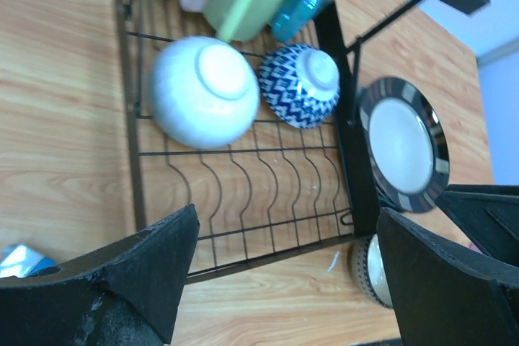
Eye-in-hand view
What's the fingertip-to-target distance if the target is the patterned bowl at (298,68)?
Around 264 millimetres to the patterned bowl at (298,68).
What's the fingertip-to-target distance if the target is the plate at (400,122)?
Around 424 millimetres to the plate at (400,122).
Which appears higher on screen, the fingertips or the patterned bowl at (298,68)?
In the picture, the patterned bowl at (298,68) appears higher than the fingertips.
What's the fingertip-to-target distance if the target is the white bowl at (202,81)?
Around 180 millimetres to the white bowl at (202,81).
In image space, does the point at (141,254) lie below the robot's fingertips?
Yes.
